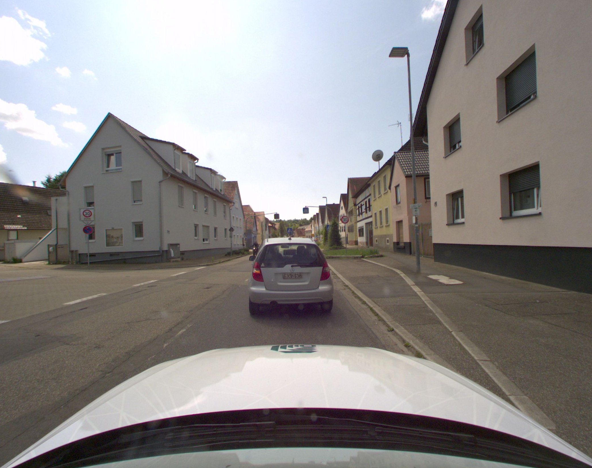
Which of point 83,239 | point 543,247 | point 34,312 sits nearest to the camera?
point 34,312

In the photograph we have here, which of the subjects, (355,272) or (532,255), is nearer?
(532,255)

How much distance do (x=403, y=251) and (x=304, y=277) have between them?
16318 mm

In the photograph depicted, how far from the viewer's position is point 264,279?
17.8ft

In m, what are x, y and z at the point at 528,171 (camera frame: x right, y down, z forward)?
(6.11, -1.61, 7.47)

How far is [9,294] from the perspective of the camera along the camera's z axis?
8465 mm

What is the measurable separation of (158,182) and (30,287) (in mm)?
11541

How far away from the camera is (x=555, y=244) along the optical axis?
21.1ft

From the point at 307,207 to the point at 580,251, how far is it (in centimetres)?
3439

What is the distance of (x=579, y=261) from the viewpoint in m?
5.88

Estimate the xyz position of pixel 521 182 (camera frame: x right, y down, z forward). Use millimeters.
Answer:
(6143, -1384, 7726)

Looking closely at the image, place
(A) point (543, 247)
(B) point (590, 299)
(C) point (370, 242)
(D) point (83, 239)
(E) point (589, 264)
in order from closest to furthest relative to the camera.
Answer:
(B) point (590, 299) → (E) point (589, 264) → (A) point (543, 247) → (D) point (83, 239) → (C) point (370, 242)

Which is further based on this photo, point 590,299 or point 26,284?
point 26,284

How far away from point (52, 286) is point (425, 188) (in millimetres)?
20065

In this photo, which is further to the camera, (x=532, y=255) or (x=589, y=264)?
(x=532, y=255)

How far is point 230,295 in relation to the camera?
7.66m

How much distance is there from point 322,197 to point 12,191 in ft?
138

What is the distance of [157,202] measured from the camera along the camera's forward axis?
784 inches

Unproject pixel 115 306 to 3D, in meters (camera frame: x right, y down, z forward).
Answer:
(-4.41, 1.73, 6.58)

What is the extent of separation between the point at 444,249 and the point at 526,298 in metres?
6.79

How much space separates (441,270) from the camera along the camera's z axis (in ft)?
33.6

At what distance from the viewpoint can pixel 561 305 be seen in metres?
5.04

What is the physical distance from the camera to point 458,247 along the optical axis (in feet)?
36.2
